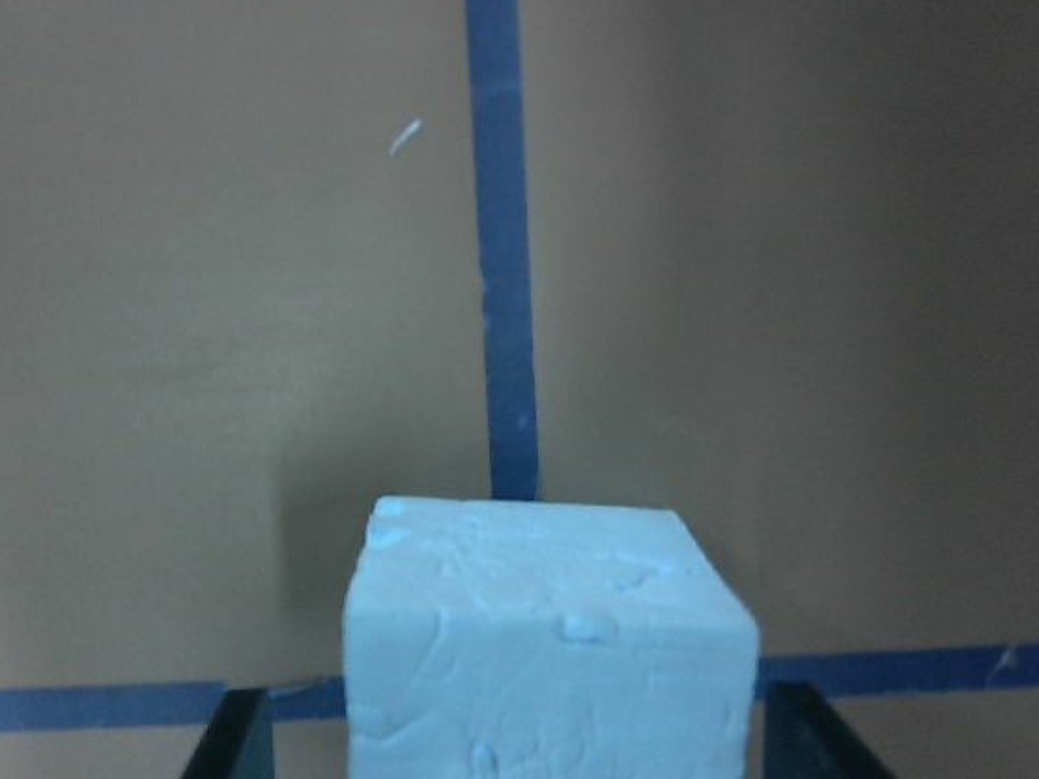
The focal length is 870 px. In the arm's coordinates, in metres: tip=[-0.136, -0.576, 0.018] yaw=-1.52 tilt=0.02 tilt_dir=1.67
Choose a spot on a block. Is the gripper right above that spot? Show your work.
Block: pixel (550, 658)
Where the gripper would land: (513, 710)
Gap right in the picture ≈ 0.004 m
Gap up in the picture ≈ 0.025 m
Picture right, in the arm's axes = (cos(yaw), sin(yaw)) = (cos(-1.52), sin(-1.52)) = (0.051, -0.999)
Picture up, in the arm's axes = (-sin(yaw), cos(yaw)) = (0.999, 0.051)
Move = gap right × picture right + gap up × picture up = 0.004 × (0.051, -0.999) + 0.025 × (0.999, 0.051) = (0.025, -0.003) m
New position = tip + move = (-0.136, -0.576) + (0.025, -0.003) = (-0.111, -0.579) m
Length of the move = √(0.025² + (-0.003)²) = 0.025 m
Lined up (within 0.02 m)? 0.025 ≥ 0.02, so no
